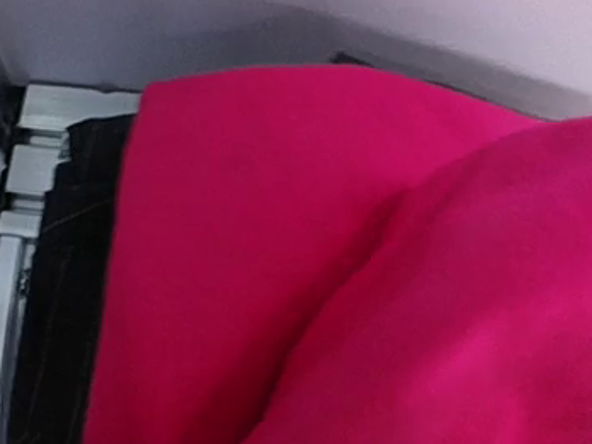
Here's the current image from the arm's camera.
**Question:** For this photo, is the spot at pixel (177, 102) or the spot at pixel (17, 262) closer to the camera?
**Answer:** The spot at pixel (177, 102)

**Question:** Which object has the greater depth, the spot at pixel (203, 9) or the spot at pixel (368, 150)?
**Answer:** The spot at pixel (203, 9)

**Question:** what is distance of the spot at pixel (383, 38) to the camera
Give it in mm. Roughly is fine. Spell it out.
**Answer:** Two hundred four millimetres

**Question:** The spot at pixel (383, 38) and the spot at pixel (160, 22): distance, in mm? Roughly is fine. Spell it out.
**Answer:** Eighty-one millimetres

**Question:** Along the viewing direction, how far away is the spot at pixel (269, 5), in mm? Roughly is fine. Spell it out.
**Answer:** One hundred eighty-five millimetres

**Question:** How far does the spot at pixel (160, 22) lie from the point of view of this shot, in mm? Roughly is fine. Spell it out.
**Answer:** One hundred ninety-four millimetres

